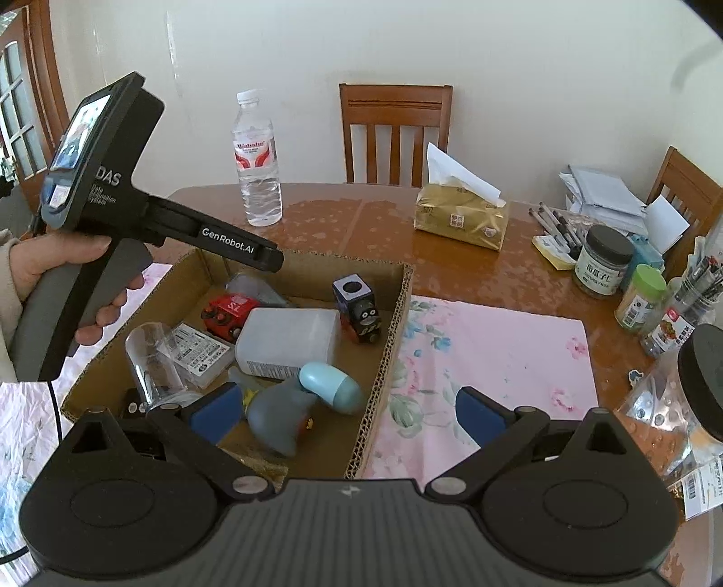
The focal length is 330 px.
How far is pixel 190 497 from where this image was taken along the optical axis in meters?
0.048

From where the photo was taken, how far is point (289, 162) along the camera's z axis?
127.2 cm

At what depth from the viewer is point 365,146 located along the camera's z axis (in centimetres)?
112.1

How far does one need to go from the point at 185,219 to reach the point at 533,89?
1.218 m

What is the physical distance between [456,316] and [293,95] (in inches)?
44.44

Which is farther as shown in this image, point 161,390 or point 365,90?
point 365,90

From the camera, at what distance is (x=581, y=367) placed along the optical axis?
11.41 inches

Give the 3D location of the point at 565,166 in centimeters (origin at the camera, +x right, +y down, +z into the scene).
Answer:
(81.2, -54.2, 99.7)

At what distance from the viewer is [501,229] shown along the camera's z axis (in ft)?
1.365

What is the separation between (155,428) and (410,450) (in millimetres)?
222

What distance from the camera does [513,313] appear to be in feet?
1.157

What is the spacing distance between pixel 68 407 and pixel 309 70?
1237 millimetres

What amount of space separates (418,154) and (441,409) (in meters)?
1.035

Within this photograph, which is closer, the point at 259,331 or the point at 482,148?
the point at 259,331

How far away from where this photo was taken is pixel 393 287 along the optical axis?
333 millimetres

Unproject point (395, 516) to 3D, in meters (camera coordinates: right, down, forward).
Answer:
(0.008, 0.035, 0.048)

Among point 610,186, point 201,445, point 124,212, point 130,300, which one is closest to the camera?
point 201,445

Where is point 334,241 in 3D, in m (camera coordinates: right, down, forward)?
(-0.023, -0.099, 0.481)

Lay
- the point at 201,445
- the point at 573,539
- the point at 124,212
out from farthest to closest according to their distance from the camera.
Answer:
the point at 124,212 > the point at 201,445 > the point at 573,539

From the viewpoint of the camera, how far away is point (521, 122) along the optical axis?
94.3cm

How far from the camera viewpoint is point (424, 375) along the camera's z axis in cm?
30.6

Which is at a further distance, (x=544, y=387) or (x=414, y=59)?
(x=414, y=59)

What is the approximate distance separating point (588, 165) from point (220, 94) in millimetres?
1482
